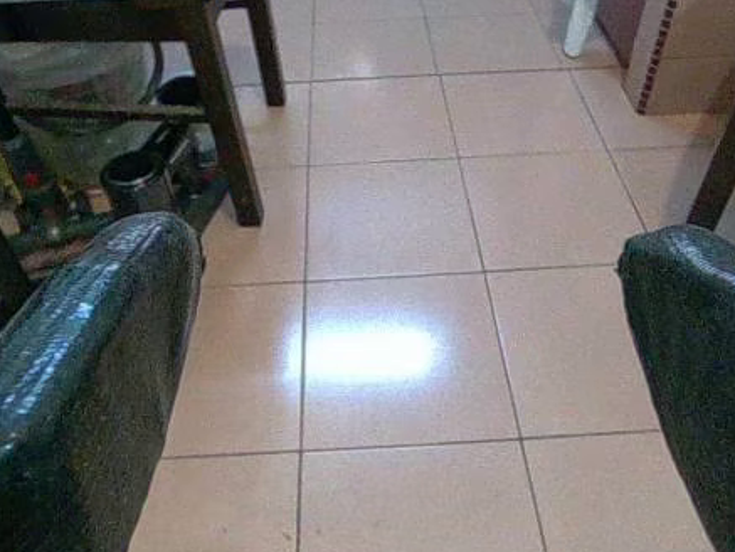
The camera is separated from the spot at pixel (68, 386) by 0.06 m.
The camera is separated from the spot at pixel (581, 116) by 1.27 m.
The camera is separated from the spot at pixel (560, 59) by 1.39 m.
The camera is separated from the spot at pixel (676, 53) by 1.17 m.
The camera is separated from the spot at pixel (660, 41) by 1.17 m.
